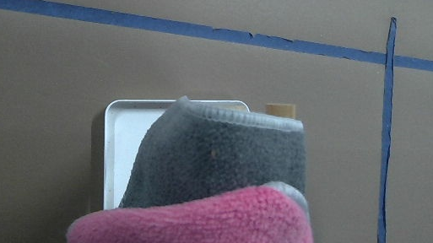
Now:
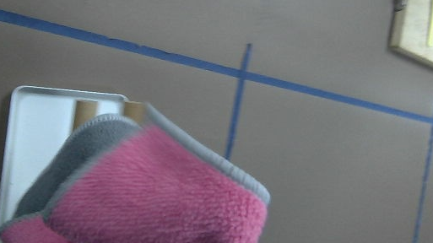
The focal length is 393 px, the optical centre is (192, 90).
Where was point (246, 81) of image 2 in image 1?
[395, 68]
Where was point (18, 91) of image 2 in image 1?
[112, 107]
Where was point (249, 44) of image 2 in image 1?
[393, 18]
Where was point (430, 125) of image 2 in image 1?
out of view
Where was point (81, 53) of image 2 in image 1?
[183, 51]
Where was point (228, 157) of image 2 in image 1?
[386, 173]
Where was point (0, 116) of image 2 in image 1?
[92, 142]
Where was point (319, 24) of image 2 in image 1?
out of view
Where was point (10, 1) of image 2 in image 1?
out of view
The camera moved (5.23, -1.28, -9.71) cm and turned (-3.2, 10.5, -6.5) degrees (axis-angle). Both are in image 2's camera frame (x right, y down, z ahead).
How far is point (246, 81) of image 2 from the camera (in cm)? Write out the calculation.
In image 1: (395, 68)
Lens distortion: small
Corrected for the turn = (395, 68) rotated by (3.2, -10.5, 6.5) degrees = (314, 66)
Disparity in x = 314 - 246 = 68 px
Pixels from centre = 314 - 192 = 122 px
Depth = (focal length * move right - pixels from centre * move ahead) / disparity = (393 * 5.23 - 122 * (-9.71)) / 68 = (2055.39 - (-1184.62)) / 68 = 3240.01 / 68 = 47.6 cm
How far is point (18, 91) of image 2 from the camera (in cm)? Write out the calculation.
In image 1: (112, 107)
Lens distortion: small
Corrected for the turn = (112, 107) rotated by (3.2, -10.5, 6.5) degrees = (33, 71)
Disparity in y = 71 - 91 = -20 px
Pixels from centre = 71 - 90 = -19 px
Depth = (focal length * move down - pixels from centre * move ahead) / disparity = (393 * (-1.28) - (-19) * (-9.71)) / (-20) = (-503.04 - 184.49) / (-20) = -687.53 / (-20) = 34.4 cm
